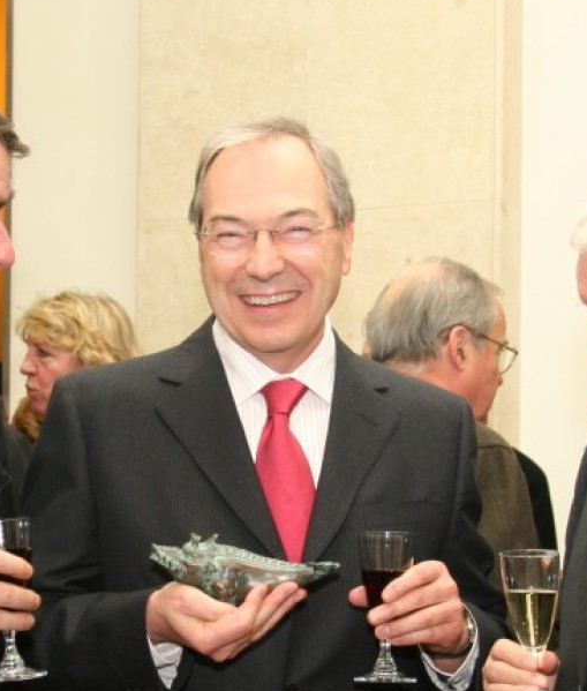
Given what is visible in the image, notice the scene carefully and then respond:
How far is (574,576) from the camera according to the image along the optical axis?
258 centimetres

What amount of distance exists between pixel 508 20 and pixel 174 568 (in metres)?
3.33

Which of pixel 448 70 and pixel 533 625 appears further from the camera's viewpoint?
pixel 448 70

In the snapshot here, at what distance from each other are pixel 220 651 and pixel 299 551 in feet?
1.05

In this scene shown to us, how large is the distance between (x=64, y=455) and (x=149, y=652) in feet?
1.30

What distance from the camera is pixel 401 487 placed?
260 cm

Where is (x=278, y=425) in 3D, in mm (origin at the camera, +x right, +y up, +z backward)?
(-26, -137, -2635)

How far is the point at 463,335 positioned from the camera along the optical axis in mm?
4027

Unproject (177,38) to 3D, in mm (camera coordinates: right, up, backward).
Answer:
(-428, 1125, -5706)

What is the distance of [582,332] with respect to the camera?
5.12 meters

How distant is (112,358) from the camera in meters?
5.10

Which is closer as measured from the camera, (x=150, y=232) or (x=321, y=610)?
(x=321, y=610)

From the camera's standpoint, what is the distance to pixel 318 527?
98.2 inches

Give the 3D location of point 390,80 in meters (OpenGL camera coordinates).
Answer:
(0.33, 0.90, -5.28)

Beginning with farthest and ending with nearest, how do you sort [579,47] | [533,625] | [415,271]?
[579,47], [415,271], [533,625]

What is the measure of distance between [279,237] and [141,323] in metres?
3.18

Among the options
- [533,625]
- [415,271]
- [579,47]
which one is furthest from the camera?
[579,47]

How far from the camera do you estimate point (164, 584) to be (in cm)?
247

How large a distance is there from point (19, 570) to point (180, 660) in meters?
0.31

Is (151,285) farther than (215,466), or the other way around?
(151,285)

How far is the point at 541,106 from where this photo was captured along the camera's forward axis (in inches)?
205

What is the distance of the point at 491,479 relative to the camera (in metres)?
3.60

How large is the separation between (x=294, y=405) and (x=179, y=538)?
1.10 ft
